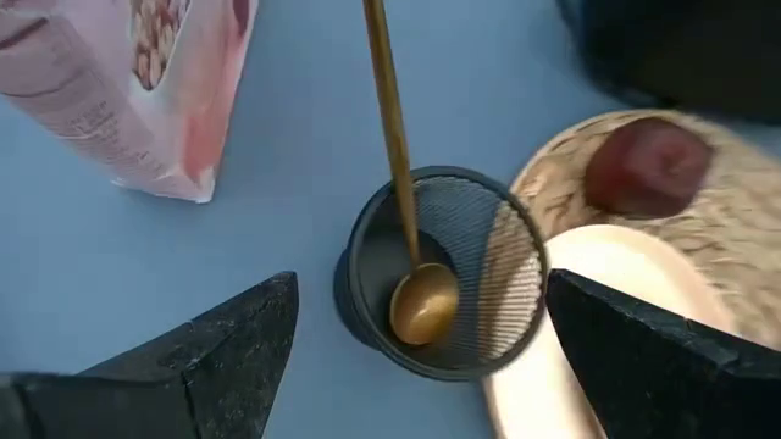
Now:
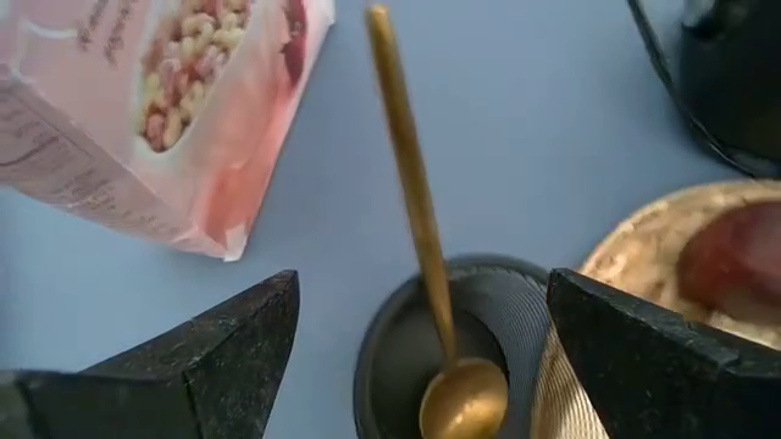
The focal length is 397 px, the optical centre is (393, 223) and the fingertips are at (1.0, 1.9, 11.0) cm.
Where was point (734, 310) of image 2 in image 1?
[624, 209]
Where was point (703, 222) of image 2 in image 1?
[600, 144]
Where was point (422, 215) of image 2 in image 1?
[395, 128]
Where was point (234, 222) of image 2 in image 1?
[205, 163]
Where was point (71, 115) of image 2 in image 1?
[94, 47]
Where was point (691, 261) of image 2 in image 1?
[592, 175]
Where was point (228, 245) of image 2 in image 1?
[202, 186]
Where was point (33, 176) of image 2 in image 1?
[62, 105]
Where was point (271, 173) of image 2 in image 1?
[229, 117]
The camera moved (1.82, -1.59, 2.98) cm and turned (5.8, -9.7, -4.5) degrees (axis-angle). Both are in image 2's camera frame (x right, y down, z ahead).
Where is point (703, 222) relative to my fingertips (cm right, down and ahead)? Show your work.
Same point in image 1: (600, 144)
Lens distortion: small, but the point shifts too little to triangulate reliably
Estimated depth ≈ 24.8 cm
Right of the camera ≈ 19.7 cm
Down from the camera ≈ 0.0 cm
From the fingertips = (right, down, depth) - fingertips = (19.7, 0.0, 24.8) - (1.0, 1.9, 11.0) = (18.7, -1.9, 13.8) cm
Is that point where the fingertips would close? no
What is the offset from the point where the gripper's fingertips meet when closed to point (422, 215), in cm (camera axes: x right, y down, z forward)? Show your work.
Same point in image 1: (395, 128)
Lens distortion: small
With the camera's turn undone = (395, 128) rotated by (-5.8, 9.7, 4.5) degrees = (468, 172)
Shift in x = 468 - 422 = 46 px
Pixels from centre = 468 - 393 = 75 px
Depth = (focal length × move right - pixels from centre × move ahead) / shift = (397 × 1.82 - 75 × 2.98) / 46 = (722.54 - 223.5) / 46 = 499.04 / 46 = 10.8 cm
Right of the camera = (x - centre x) × depth / focal length = (422 - 393) × 10.8 / 397 = 0.8 cm
Down from the camera = (y - centre y) × depth / focal length = (215 - 223) × 10.8 / 397 = -0.2 cm
From the fingertips = (right, down, depth) - fingertips = (0.8, -0.2, 10.8) - (1.0, 1.9, 11.0) = (-0.2, -2.1, -0.2) cm
Is that point where the fingertips would close? no
